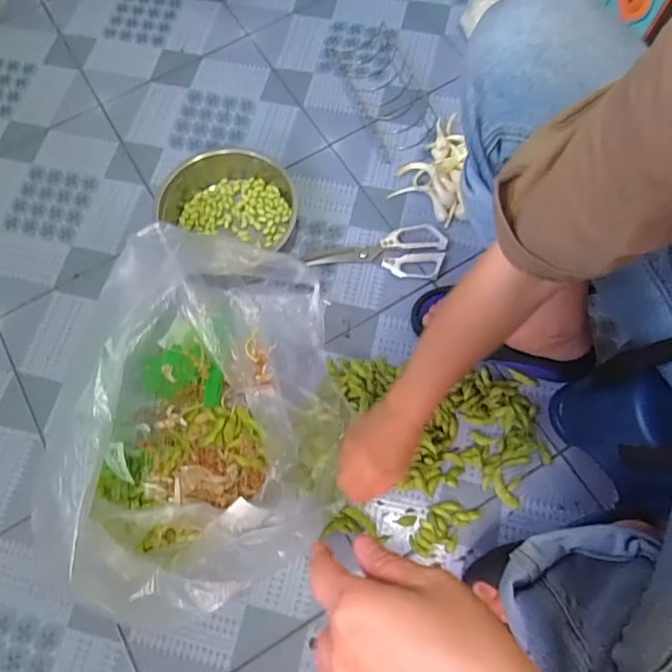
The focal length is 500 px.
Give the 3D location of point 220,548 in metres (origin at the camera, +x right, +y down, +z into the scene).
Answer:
(-0.124, 0.229, 0.544)

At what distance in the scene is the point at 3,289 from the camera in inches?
31.01

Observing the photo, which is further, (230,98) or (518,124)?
(230,98)

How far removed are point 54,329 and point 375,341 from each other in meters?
0.49

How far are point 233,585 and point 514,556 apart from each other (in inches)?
11.02

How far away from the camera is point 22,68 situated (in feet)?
3.02

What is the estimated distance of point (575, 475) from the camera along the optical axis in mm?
669

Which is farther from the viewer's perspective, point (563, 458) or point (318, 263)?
point (318, 263)

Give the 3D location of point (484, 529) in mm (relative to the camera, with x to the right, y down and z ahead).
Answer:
(193, 251, 656)

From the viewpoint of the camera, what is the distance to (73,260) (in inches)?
31.53

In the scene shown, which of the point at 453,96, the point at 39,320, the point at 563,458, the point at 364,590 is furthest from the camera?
the point at 453,96

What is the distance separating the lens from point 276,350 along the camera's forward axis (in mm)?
678

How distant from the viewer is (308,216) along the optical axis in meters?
0.81

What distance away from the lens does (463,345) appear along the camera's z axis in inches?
18.71

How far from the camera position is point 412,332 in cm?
75.0

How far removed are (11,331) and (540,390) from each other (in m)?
0.79

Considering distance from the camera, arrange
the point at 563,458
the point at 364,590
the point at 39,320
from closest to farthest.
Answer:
the point at 364,590, the point at 563,458, the point at 39,320

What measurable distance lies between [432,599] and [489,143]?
352 millimetres

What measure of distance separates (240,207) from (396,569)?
0.67 m

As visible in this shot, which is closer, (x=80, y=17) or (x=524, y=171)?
(x=524, y=171)

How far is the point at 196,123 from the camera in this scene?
0.88 m

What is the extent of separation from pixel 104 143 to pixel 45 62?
0.23 meters

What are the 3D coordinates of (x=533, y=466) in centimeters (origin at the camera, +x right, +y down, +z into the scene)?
(26.5, 17.5, 67.7)
